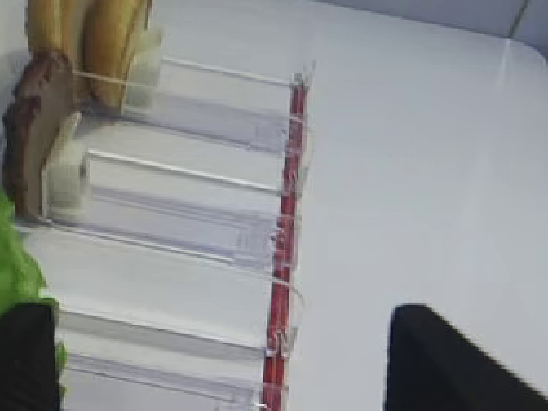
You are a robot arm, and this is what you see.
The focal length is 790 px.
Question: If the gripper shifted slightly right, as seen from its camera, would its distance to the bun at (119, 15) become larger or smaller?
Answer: larger

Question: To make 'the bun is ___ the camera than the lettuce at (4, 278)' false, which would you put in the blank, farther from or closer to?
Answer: closer to

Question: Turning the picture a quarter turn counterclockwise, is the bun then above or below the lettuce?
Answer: above

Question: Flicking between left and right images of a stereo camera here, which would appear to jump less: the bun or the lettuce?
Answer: the bun

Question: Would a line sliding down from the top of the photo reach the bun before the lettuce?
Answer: yes

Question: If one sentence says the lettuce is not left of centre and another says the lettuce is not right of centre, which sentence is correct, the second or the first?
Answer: the second

